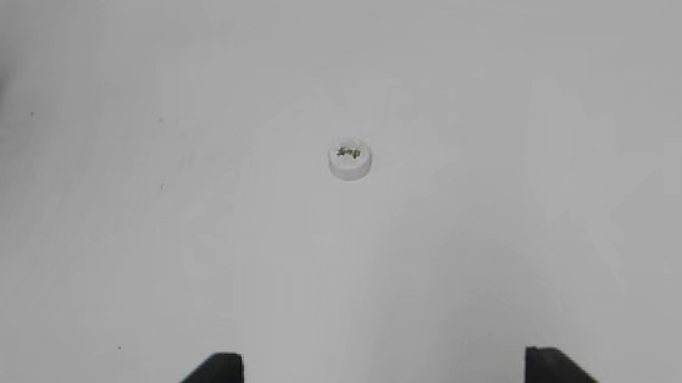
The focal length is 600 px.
Input: From this photo, how wide is the small white cap?
Output: 3.0 cm
Input: Please report the distance between the lens and the small white cap.
Output: 43.1 cm
